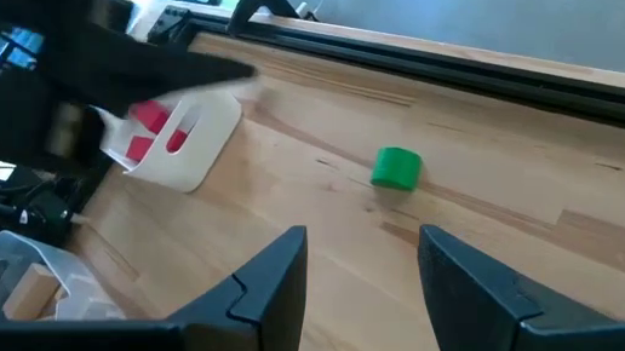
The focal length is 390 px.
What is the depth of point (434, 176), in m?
0.33
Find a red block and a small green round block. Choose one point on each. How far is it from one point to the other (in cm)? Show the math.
Red block: pixel (154, 113), depth ~ 50.4 cm
Small green round block: pixel (399, 162), depth ~ 32.8 cm
Difference in the image plane ~ 29.2 cm
Depth difference = 50.4 - 32.8 = 17.6 cm
Distance = sqrt(difference in the image plane**2 + depth difference**2) = sqrt(29.2**2 + 17.6**2) = 34.1 cm
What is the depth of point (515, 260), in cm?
27.6
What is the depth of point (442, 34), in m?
1.44
